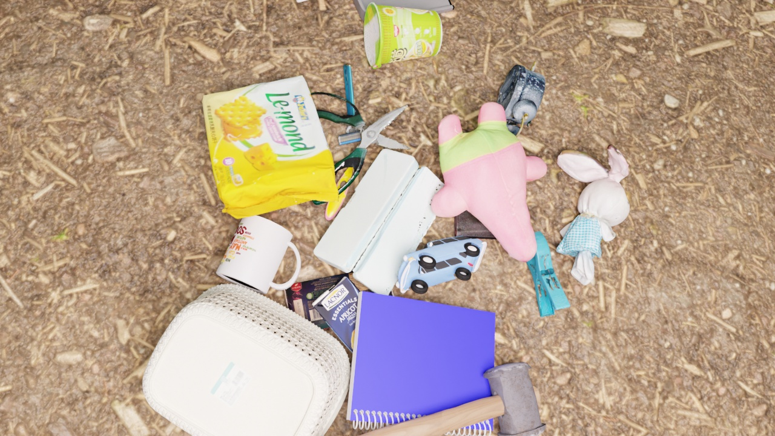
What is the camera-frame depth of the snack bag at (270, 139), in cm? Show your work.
Edges: (256, 83), (280, 209)
True size across the line of sight ≈ 18.3 cm
Size in the image = √((280 − 256)² + (209 − 83)²) = 128 px
Focal length ≈ 560 px
Depth = focal length × true size ÷ size in the image = 560 × 18.3 ÷ 128 = 80.1 cm
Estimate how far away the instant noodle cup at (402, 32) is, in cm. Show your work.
Edges: (363, 36), (442, 36)
True size across the line of sight ≈ 12.6 cm
Size in the image = 442 − 363 = 79 px
Depth = focal length × true size ÷ size in the image = 560 × 12.6 ÷ 79 = 89.3 cm
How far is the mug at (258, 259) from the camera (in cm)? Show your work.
Edges: (230, 242), (298, 275)
True size across the line of sight ≈ 10.5 cm
Size in the image = √((298 − 230)² + (275 − 242)²) = 76 px
Depth = focal length × true size ÷ size in the image = 560 × 10.5 ÷ 76 = 77.4 cm
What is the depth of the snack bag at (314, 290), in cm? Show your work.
Edges: (305, 318), (351, 274)
True size across the line of sight ≈ 9.2 cm
Size in the image = √((351 − 305)² + (318 − 274)²) = 64 px
Depth = focal length × true size ÷ size in the image = 560 × 9.2 ÷ 64 = 80.5 cm
